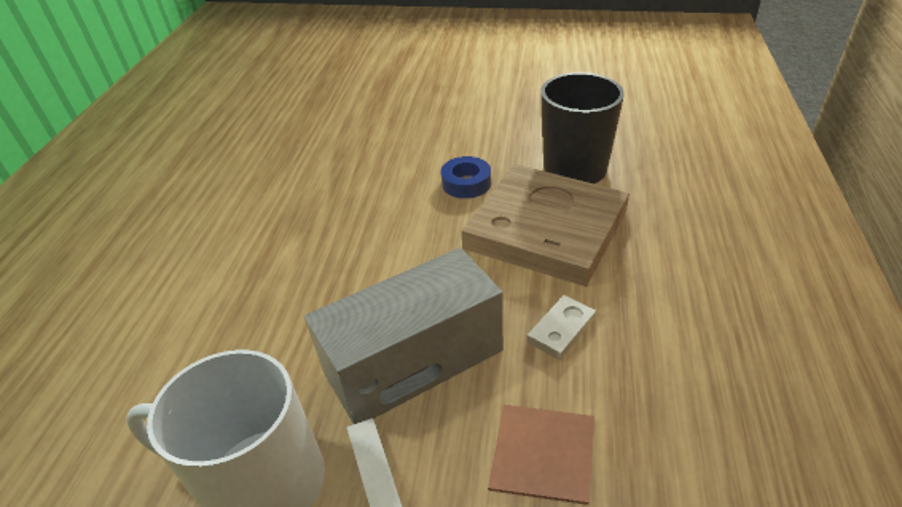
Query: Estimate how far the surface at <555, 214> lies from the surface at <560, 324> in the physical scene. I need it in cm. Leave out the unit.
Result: 14.3
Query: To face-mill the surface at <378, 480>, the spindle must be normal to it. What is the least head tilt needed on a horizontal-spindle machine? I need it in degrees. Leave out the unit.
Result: 90
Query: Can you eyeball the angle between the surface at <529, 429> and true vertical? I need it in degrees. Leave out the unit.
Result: 90
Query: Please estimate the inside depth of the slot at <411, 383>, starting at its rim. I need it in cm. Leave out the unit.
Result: 1.4
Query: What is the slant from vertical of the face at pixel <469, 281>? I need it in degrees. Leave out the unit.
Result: 90
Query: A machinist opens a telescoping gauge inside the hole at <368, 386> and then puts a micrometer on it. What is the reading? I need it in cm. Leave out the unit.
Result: 1.6
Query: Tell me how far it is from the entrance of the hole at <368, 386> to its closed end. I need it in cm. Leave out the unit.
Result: 0.5
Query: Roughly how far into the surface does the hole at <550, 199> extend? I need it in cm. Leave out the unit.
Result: 0.3
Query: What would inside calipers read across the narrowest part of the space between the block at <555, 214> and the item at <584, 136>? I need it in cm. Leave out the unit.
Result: 1.6
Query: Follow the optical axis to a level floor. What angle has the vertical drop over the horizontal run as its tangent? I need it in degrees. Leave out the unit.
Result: 41
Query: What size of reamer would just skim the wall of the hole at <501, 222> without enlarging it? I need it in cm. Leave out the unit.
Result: 2.0
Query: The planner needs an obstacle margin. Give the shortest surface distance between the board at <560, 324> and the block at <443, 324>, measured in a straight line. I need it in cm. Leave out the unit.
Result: 2.3
